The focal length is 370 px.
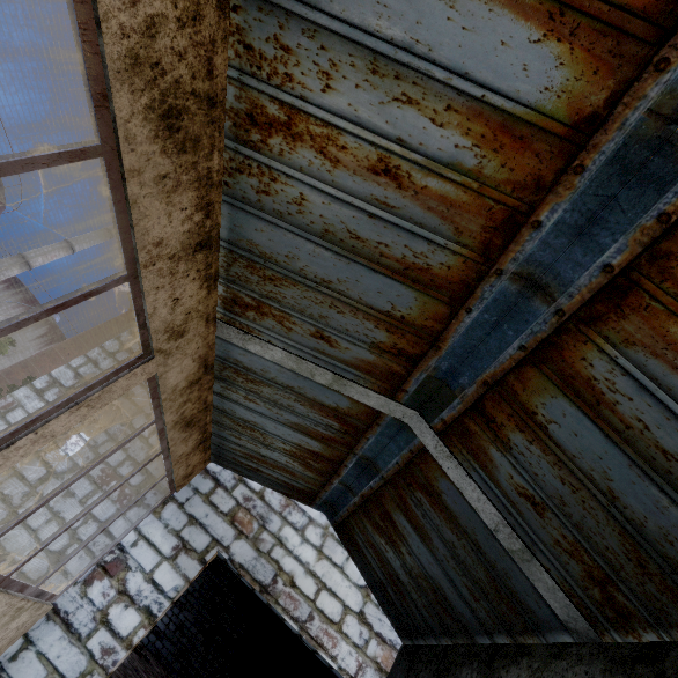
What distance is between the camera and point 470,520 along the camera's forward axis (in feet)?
9.66

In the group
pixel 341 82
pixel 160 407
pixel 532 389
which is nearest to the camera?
pixel 341 82

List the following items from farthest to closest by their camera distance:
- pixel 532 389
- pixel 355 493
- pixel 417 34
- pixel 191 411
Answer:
pixel 355 493 → pixel 191 411 → pixel 532 389 → pixel 417 34

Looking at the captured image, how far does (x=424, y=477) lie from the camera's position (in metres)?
3.25

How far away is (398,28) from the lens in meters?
1.41

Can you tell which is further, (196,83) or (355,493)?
(355,493)

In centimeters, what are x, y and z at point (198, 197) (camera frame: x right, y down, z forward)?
(-77, -78, 205)

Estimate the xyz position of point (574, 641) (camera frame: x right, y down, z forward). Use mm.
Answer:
(1605, 2061, 2505)

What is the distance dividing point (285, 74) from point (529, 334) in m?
1.80

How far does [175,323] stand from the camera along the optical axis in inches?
103

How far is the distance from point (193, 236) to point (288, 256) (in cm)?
57

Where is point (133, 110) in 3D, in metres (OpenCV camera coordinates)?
(-0.82, -0.91, 1.49)

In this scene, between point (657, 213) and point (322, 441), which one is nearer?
point (657, 213)

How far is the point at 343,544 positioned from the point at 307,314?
3978 millimetres

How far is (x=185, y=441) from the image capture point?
4.14 meters

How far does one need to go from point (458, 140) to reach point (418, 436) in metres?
2.26

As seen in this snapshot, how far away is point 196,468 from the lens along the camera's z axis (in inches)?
198

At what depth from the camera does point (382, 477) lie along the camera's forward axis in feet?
12.5

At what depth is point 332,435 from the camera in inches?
148

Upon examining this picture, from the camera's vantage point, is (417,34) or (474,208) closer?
(417,34)

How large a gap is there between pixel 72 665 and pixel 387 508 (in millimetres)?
3563

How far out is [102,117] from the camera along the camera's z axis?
4.75 ft

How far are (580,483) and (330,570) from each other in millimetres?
3959
